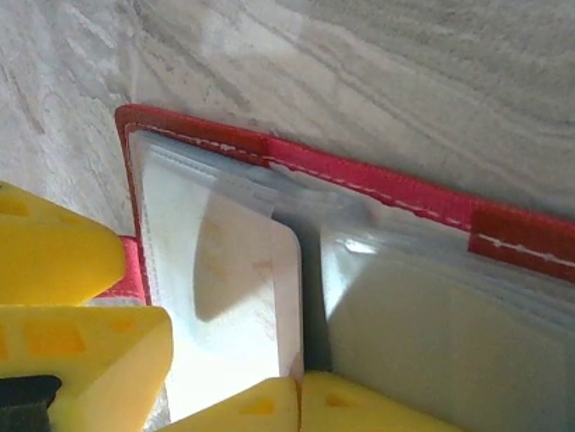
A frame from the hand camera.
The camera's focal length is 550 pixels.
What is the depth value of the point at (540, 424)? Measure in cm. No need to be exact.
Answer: About 6 cm
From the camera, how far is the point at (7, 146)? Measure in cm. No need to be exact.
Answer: About 26 cm
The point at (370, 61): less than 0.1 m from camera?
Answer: Yes
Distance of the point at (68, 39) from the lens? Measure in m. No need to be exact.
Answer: About 0.16 m
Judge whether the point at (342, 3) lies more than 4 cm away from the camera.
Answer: Yes
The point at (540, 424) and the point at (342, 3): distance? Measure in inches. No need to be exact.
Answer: About 2 in
